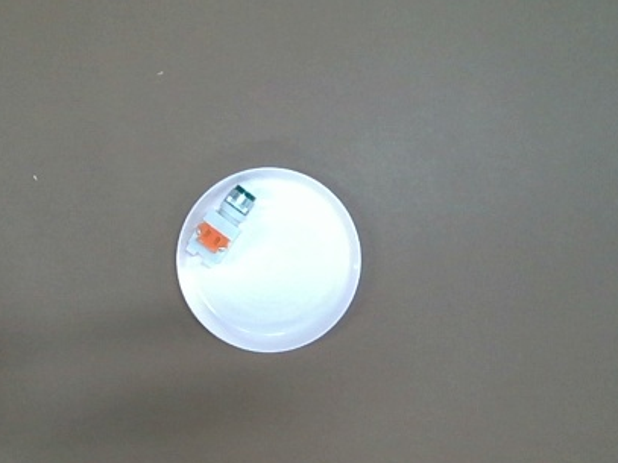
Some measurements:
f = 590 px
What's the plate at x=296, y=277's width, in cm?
My estimate is 18.6 cm.

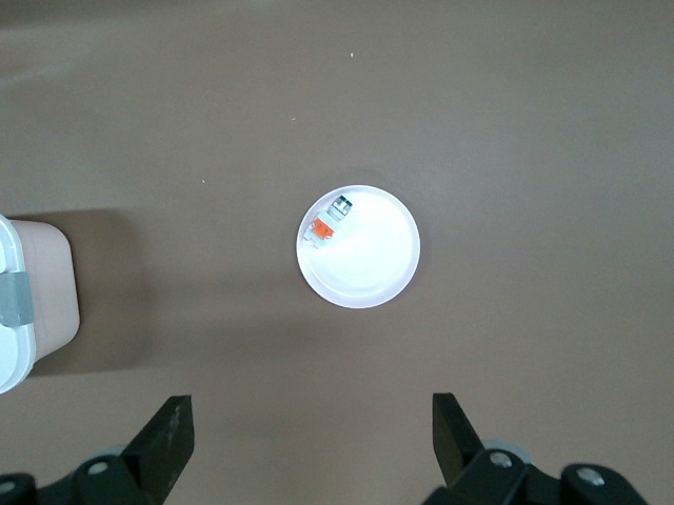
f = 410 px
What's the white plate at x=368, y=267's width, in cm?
My estimate is 18.6 cm.

